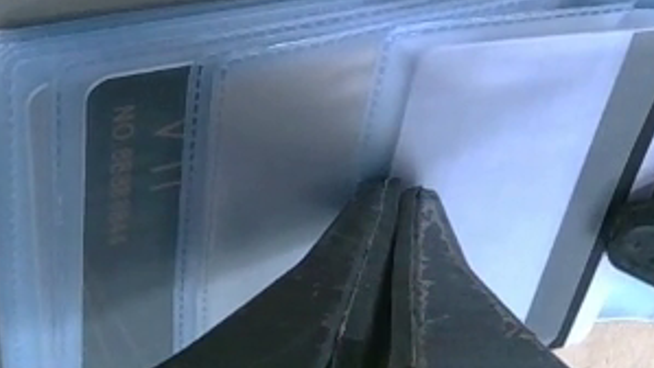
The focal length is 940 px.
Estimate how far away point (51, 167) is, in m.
0.121
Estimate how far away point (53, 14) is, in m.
0.112
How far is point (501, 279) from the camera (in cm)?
17.6
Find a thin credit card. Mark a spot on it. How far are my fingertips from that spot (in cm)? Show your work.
Where the fingertips would meet: at (397, 202), depth ≈ 14.8 cm
Thin credit card: at (134, 104), depth ≈ 12.1 cm
Ahead = object depth - fingertip depth = 12.1 - 14.8 = -2.7 cm
Right of the fingertips ≈ -3.3 cm
Down from the fingertips ≈ -1.7 cm
Straight-line distance = √(ahead² + right² + down²) = √((-2.7)² + (-3.3)² + (-1.7)²) = 4.6 cm
